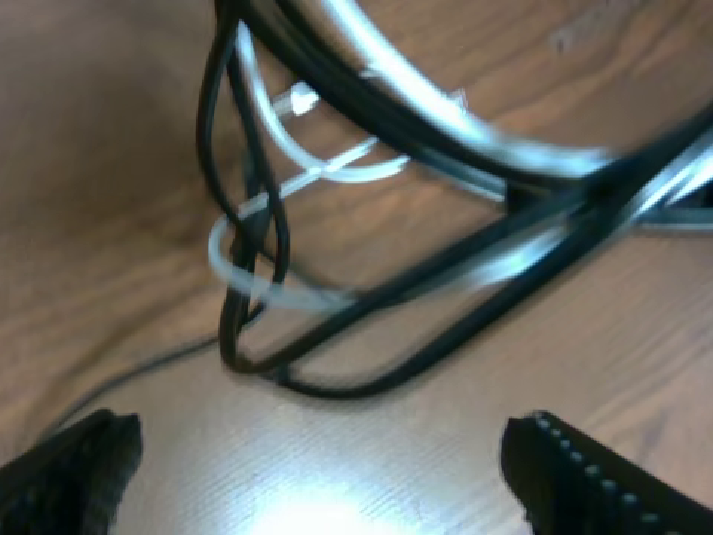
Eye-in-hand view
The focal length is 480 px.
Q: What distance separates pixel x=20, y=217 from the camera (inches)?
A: 8.6 in
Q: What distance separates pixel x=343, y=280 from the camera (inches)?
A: 10.1 in
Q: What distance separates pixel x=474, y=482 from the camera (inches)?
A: 10.3 in
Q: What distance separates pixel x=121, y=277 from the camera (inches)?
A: 9.0 in
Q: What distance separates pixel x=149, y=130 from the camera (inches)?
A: 9.5 in
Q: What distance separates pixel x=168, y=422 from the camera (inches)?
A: 8.9 in
